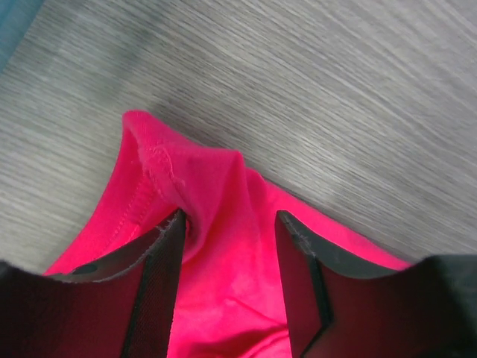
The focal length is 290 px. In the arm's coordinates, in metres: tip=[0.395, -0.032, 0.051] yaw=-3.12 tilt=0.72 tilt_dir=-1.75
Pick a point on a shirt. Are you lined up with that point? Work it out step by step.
Shirt: at (217, 187)
Where the gripper would land if lowered vertically: (226, 205)
Offset right in the image ≈ -0.005 m
Offset up in the image ≈ 0.011 m
Image right, in the arm's axes = (cos(yaw), sin(yaw)) = (cos(-3.12), sin(-3.12)) = (-1.000, -0.022)
Image up, in the arm's axes = (-sin(yaw), cos(yaw)) = (0.022, -1.000)
Move = offset right × image right + offset up × image up = -0.005 × (-1.000, -0.022) + 0.011 × (0.022, -1.000) = (0.005, -0.011) m
New position = tip + move = (0.395, -0.032) + (0.005, -0.011) = (0.400, -0.043) m
Distance to move = √(0.005² + (-0.011)²) = 0.012 m
Lined up (within 0.02 m)? 0.012 < 0.02, so yes
